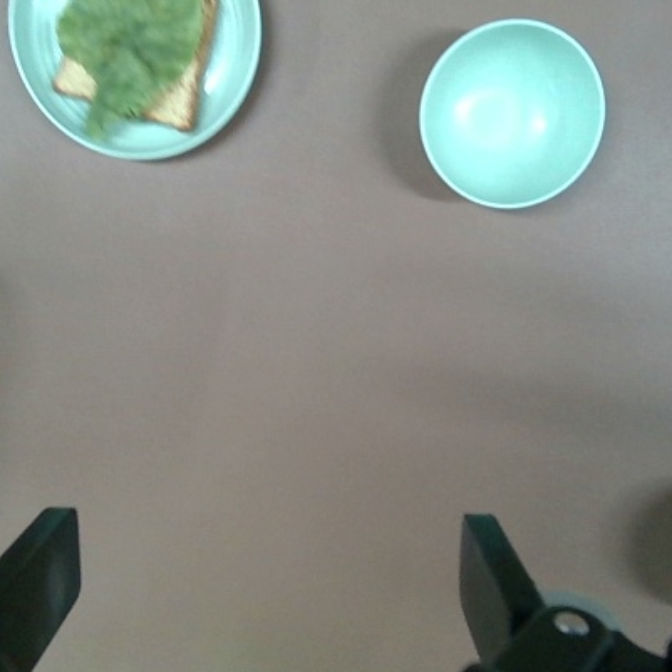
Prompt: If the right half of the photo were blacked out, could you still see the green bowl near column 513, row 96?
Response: No

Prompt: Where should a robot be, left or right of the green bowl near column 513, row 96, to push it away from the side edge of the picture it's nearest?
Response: Right

